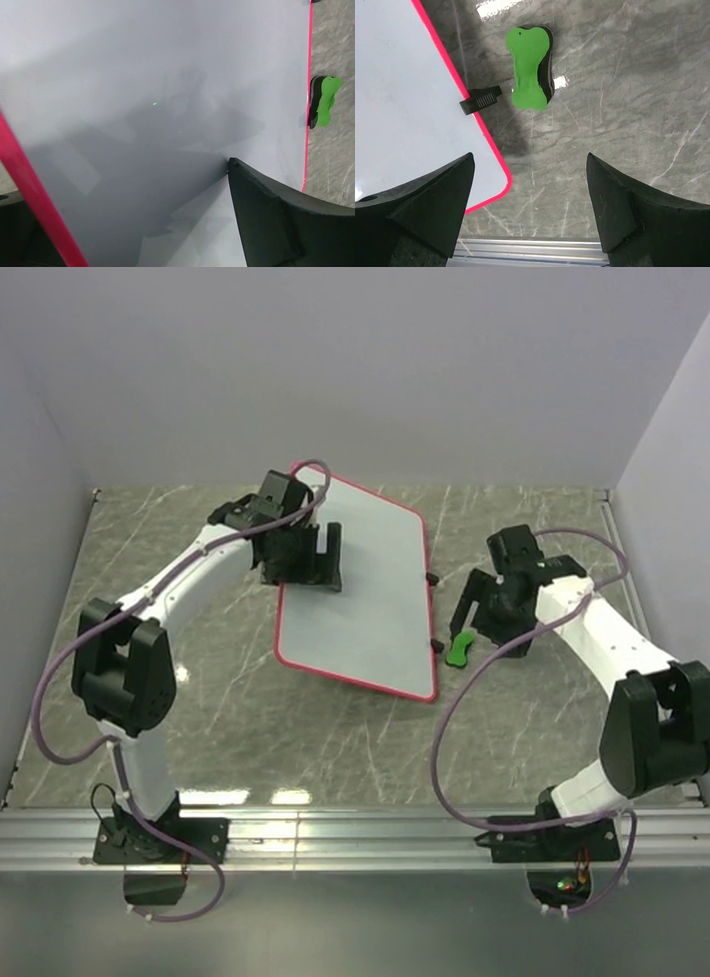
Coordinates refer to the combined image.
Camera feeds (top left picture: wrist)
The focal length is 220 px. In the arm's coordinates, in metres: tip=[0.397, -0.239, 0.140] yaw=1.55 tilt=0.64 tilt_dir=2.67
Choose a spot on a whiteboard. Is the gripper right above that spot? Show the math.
Whiteboard: at (166, 72)
Going straight down, the gripper lands at: (168, 161)
Error right in the picture: about -0.008 m
Error up in the picture: about 0.060 m
Picture right, in the arm's axes = (cos(yaw), sin(yaw)) = (cos(1.55), sin(1.55)) = (0.021, 1.000)
Picture up, in the arm's axes = (-sin(yaw), cos(yaw)) = (-1.000, 0.021)
Move = error right * picture right + error up * picture up = -0.008 * (0.021, 1.000) + 0.060 * (-1.000, 0.021) = (-0.060, -0.007) m
Goal = tip + move = (0.397, -0.239) + (-0.060, -0.007) = (0.337, -0.246) m
Length of the move = sqrt((-0.060)^2 + (-0.007)^2) = 0.060 m
Lined up (within 0.02 m)? 0.060 >= 0.02, so no
